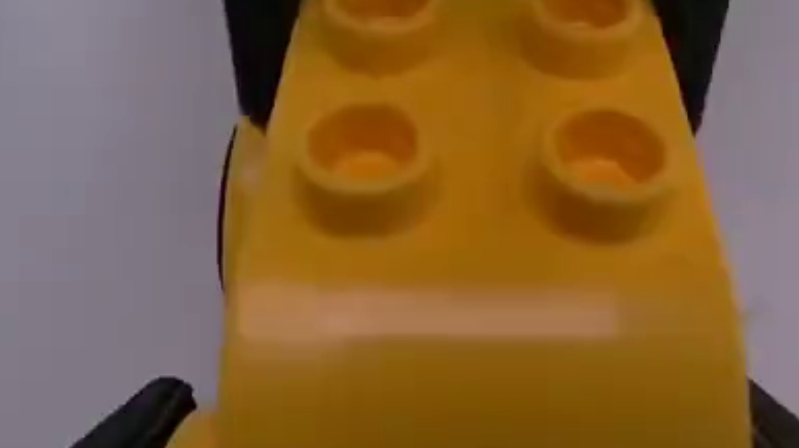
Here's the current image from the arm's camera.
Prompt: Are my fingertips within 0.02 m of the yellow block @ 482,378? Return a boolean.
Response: False

